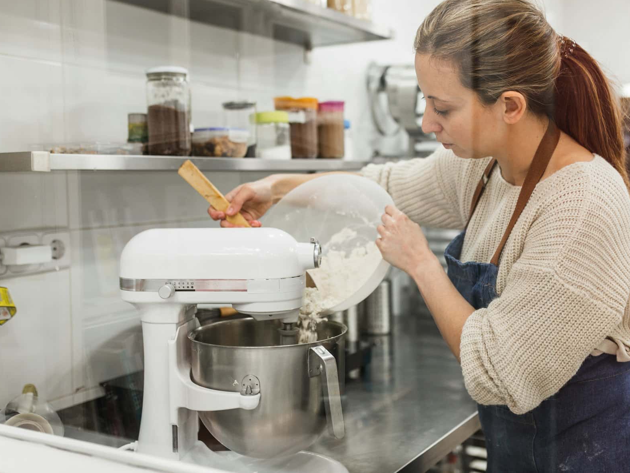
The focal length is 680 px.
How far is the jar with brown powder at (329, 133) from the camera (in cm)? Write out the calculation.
Edges: (331, 100), (331, 158)
Actual size: about 11.7 cm
Size in the image = 158 - 100 = 58 px
Depth = focal length * actual size / size in the image = 680 * 11.7 / 58 = 137.2 cm
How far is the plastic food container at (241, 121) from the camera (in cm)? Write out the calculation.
Edges: (246, 100), (246, 156)
Actual size: about 12.2 cm
Size in the image = 156 - 100 = 56 px
Depth = focal length * actual size / size in the image = 680 * 12.2 / 56 = 148.1 cm
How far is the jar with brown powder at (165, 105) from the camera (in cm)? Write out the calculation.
Edges: (169, 66), (171, 155)
Actual size: about 16.8 cm
Size in the image = sqrt((171 - 169)^2 + (155 - 66)^2) = 89 px
Depth = focal length * actual size / size in the image = 680 * 16.8 / 89 = 128.4 cm
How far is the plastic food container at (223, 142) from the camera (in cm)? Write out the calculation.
Edges: (191, 141), (248, 143)
Actual size: about 11.0 cm
Size in the image = sqrt((248 - 191)^2 + (143 - 141)^2) = 57 px
Depth = focal length * actual size / size in the image = 680 * 11.0 / 57 = 131.2 cm
